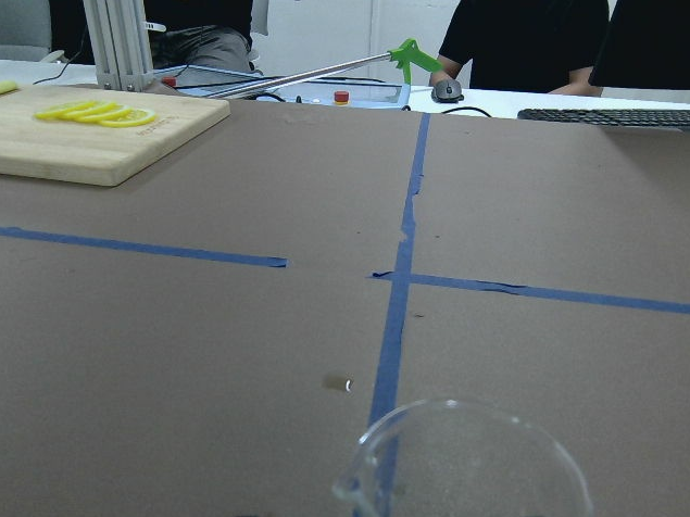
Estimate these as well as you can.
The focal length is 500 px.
Prompt: Can you tell if the spot at pixel 188,459 is closer to the camera than the spot at pixel 656,362? (yes/no)
Response: yes

Prompt: Is the spot at pixel 77,185 farther from the camera than the spot at pixel 523,500, or is it the other way around?
Response: spot at pixel 77,185

Prompt: the depth at the spot at pixel 350,135, in centimetres?
Response: 56

Prompt: Tell me the distance from the camera to the spot at pixel 343,436. Use centimetres.
Response: 20

Prompt: Camera-to-spot at pixel 590,23 range, in centimetres?
Response: 138

Prompt: Distance of the spot at pixel 590,23 relative to the spot at pixel 350,135, in centimetres?
Response: 118

